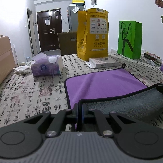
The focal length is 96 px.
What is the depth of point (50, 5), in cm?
330.0
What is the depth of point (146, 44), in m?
0.795
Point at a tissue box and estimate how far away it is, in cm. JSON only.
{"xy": [48, 66], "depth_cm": 38.4}
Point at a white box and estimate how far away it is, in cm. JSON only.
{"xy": [104, 62], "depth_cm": 45.3}
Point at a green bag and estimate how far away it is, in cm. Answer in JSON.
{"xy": [129, 39], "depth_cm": 54.3}
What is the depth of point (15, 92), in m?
0.304
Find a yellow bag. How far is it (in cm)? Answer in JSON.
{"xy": [93, 35], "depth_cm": 46.6}
